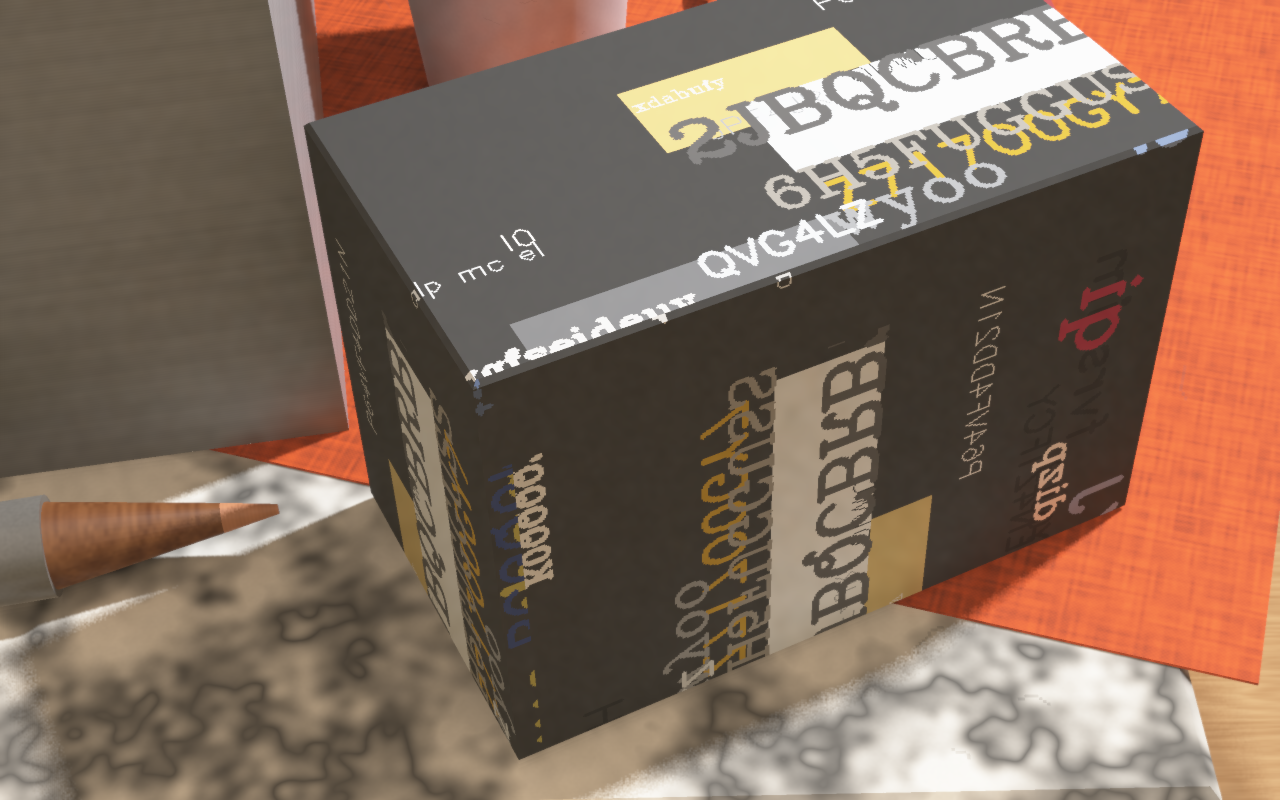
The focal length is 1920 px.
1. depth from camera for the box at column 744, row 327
0.271 m
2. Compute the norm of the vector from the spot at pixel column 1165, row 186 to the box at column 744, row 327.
0.073 m
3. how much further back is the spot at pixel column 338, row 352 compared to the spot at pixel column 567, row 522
0.089 m
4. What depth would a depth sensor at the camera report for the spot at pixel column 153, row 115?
0.314 m
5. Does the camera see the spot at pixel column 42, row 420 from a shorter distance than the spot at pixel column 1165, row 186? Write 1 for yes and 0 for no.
0
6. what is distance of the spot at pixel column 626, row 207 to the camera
0.280 m
